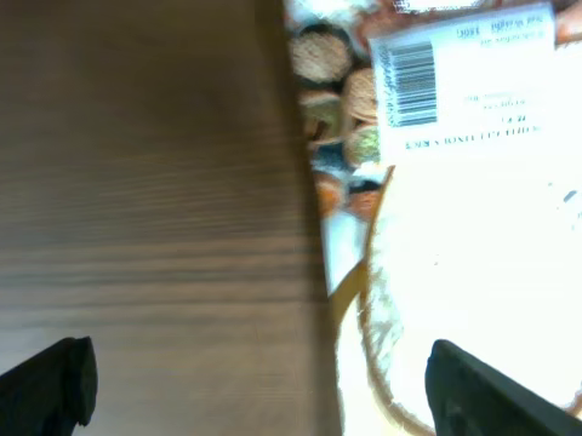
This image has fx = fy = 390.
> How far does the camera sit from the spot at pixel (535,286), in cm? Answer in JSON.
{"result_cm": 13.5}
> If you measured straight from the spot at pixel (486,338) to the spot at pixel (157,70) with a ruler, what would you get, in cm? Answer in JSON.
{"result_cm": 15.3}
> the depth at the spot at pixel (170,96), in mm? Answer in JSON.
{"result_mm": 149}
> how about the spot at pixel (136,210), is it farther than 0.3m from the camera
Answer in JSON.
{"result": false}
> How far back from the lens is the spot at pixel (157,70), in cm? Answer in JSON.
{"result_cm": 14.8}
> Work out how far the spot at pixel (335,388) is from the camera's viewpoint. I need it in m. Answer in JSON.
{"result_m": 0.166}
